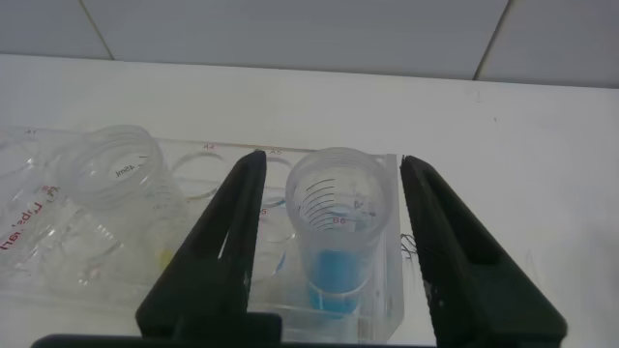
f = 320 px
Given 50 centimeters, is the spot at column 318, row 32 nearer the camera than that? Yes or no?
yes

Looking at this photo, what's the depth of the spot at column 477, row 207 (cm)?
23 centimeters

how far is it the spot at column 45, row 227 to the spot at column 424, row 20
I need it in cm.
35 centimeters

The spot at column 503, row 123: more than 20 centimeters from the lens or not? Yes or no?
yes

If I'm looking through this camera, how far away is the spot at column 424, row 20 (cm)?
28 centimeters

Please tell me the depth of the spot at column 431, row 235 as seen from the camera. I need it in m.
0.10 meters

